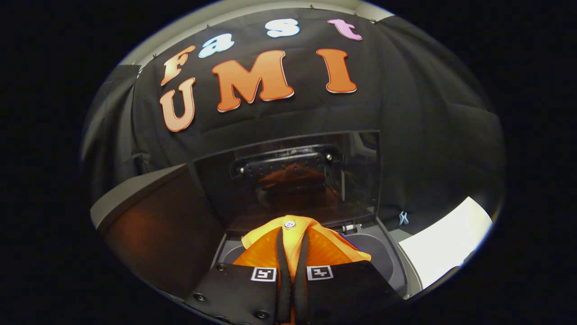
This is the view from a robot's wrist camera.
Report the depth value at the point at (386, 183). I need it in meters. 0.795 m
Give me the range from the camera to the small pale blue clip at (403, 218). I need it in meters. 0.891 m
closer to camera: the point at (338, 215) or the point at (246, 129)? the point at (338, 215)
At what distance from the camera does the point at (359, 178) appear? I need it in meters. 0.265 m
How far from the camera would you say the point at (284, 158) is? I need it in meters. 0.257 m
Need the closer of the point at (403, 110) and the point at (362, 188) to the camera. the point at (362, 188)
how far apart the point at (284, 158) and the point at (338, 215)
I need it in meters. 0.188 m
